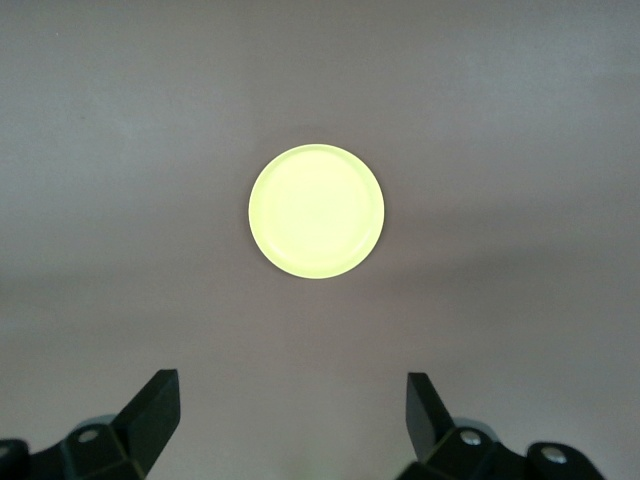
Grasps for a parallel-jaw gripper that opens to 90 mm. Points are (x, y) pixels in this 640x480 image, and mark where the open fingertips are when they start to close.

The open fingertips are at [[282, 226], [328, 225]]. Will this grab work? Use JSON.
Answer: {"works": false, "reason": "misses"}

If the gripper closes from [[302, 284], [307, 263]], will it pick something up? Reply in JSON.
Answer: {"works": true}

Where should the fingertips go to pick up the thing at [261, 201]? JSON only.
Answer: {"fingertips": [[247, 209], [293, 209]]}

